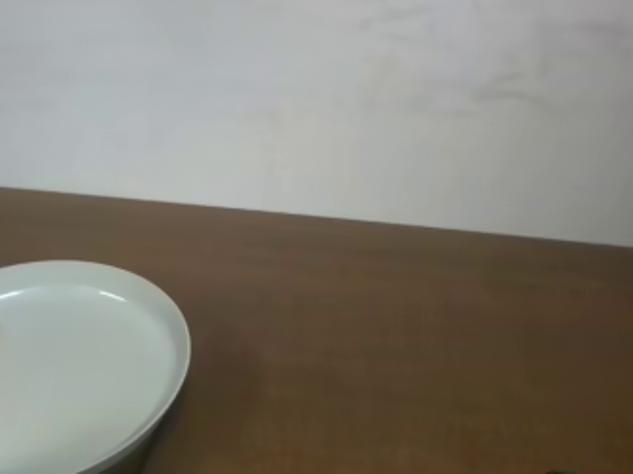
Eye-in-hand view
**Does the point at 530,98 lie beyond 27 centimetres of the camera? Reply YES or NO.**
YES

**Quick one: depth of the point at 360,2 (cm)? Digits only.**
54.7

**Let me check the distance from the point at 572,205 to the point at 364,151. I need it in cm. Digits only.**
19.8

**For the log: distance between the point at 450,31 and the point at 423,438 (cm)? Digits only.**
35.3

